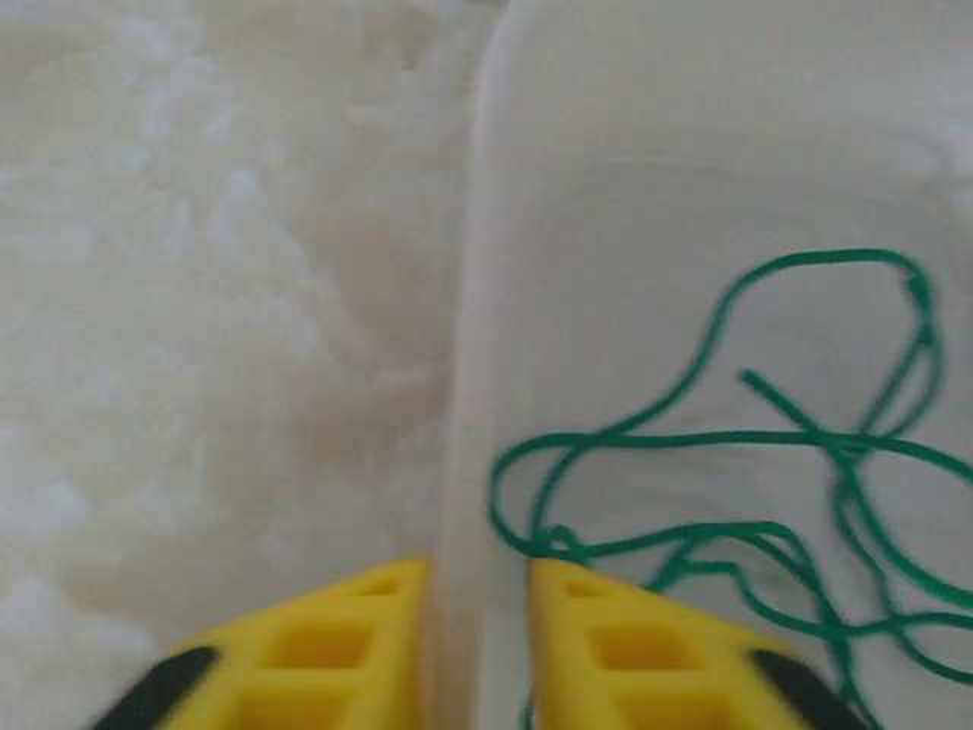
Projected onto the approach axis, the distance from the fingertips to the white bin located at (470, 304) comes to 80 mm.
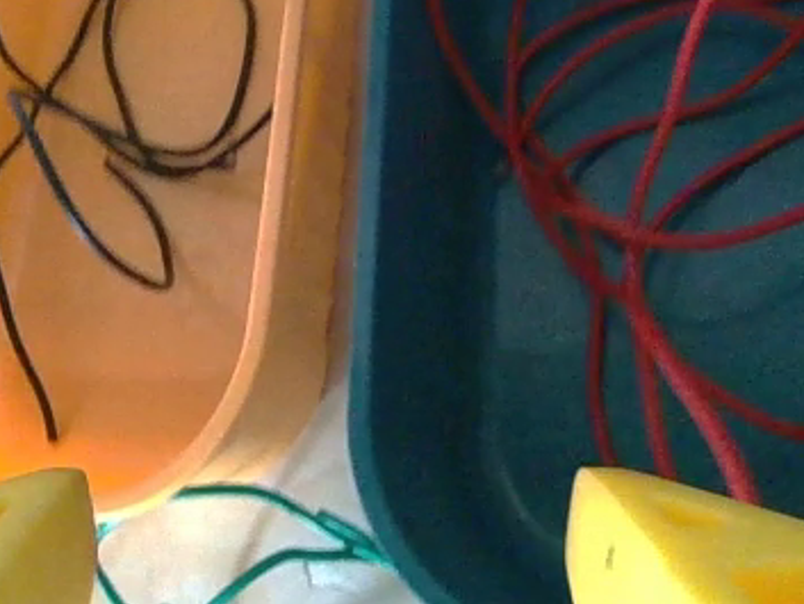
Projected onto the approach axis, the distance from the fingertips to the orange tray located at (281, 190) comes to 135 mm.
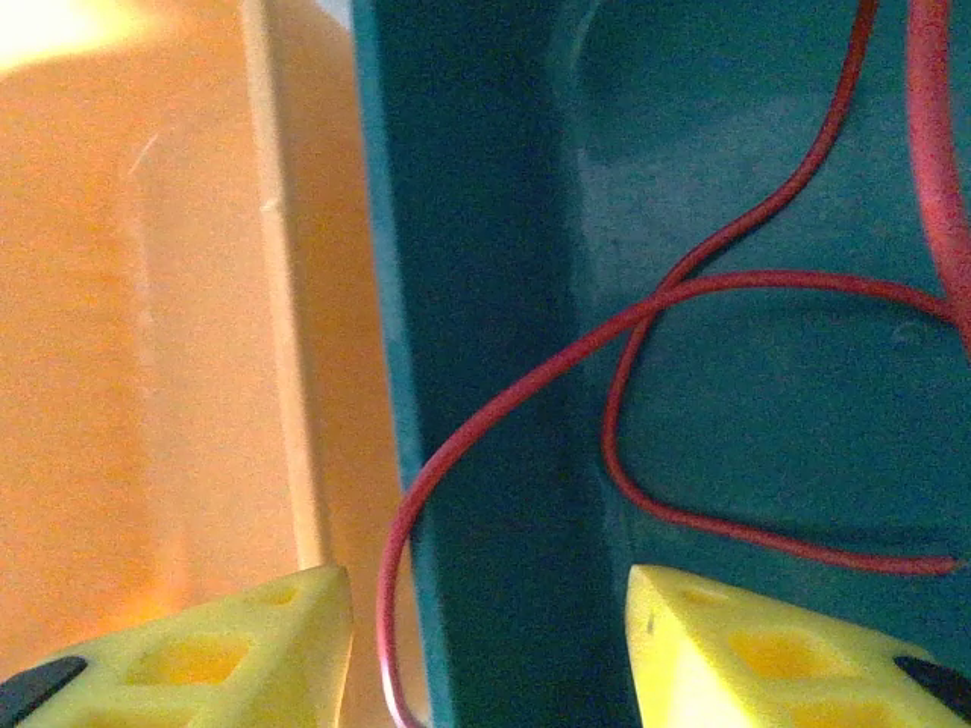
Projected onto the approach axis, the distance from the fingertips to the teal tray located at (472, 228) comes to 52 mm.
